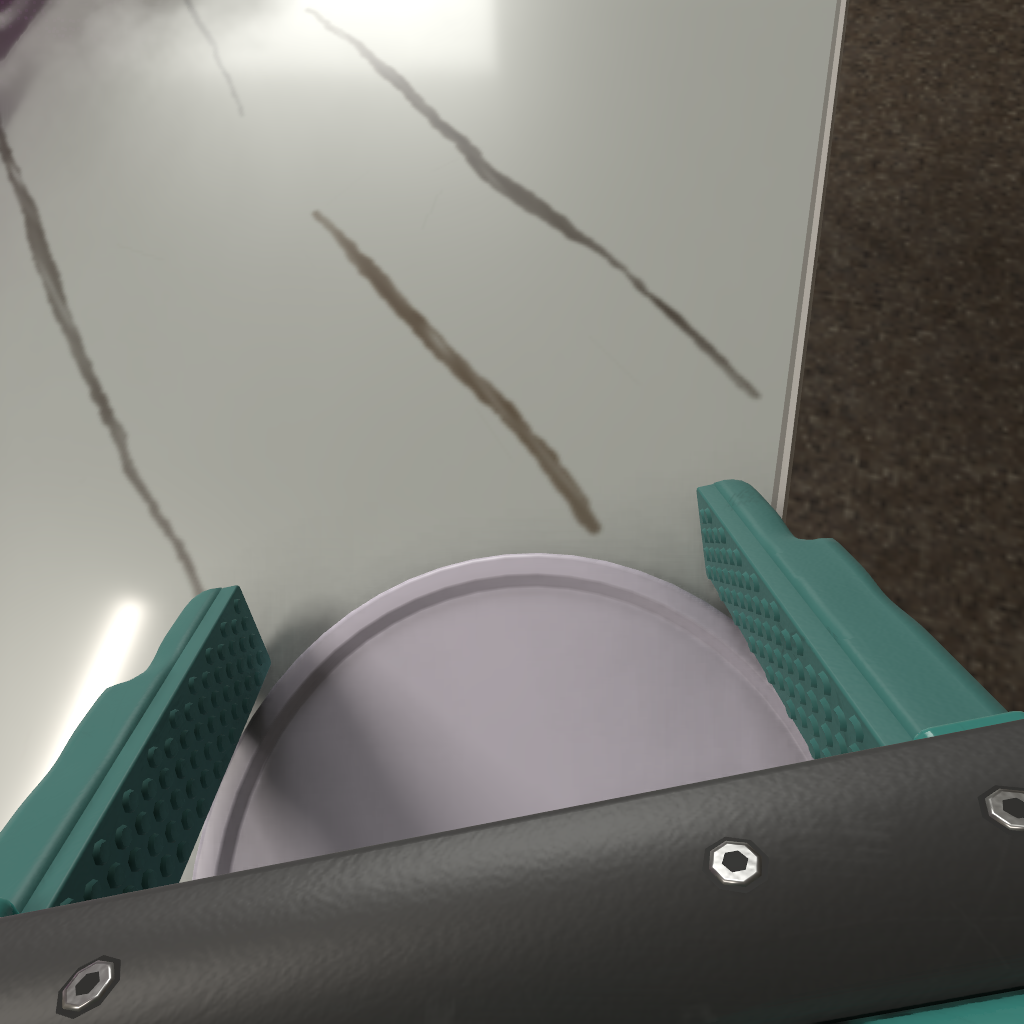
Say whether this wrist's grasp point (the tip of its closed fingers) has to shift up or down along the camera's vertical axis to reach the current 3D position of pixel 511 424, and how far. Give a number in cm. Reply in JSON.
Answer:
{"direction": "up", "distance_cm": 3.4}

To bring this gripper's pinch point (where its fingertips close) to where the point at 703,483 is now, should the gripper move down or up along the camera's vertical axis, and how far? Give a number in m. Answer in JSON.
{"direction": "up", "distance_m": 0.020}

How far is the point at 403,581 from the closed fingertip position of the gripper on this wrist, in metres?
0.020

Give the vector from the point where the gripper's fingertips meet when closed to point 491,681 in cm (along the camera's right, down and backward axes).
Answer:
(0.3, 2.0, 0.6)

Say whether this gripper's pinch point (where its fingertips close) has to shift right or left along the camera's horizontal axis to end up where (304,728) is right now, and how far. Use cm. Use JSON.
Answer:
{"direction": "left", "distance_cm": 3.3}

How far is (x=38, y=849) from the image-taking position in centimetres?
9.0

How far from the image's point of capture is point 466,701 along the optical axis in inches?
5.71

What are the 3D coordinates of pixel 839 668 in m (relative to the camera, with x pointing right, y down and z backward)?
(0.040, 0.019, -0.091)

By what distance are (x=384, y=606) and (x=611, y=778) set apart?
5.6 centimetres

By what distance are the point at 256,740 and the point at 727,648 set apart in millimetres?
93

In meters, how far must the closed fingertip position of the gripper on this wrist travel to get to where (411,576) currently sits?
0.019

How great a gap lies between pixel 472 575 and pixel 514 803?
0.146ft

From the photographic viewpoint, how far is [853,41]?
0.950 meters

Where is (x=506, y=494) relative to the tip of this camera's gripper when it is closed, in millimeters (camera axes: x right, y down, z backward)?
(6, -17, -17)

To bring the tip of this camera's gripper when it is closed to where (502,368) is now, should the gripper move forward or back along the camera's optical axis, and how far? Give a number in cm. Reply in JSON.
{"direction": "forward", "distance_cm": 2.9}

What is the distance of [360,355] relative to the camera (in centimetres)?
18.8

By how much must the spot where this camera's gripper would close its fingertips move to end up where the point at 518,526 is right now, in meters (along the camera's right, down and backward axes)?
(0.009, -0.010, -0.013)

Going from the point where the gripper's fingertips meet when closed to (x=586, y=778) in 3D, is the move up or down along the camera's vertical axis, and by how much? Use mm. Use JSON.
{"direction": "down", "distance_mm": 36}

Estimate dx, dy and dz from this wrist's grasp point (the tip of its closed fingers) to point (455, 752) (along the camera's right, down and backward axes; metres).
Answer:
(-0.003, 0.032, 0.010)

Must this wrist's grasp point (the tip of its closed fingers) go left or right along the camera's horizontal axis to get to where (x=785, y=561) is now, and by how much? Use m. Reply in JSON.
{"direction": "right", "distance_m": 0.049}
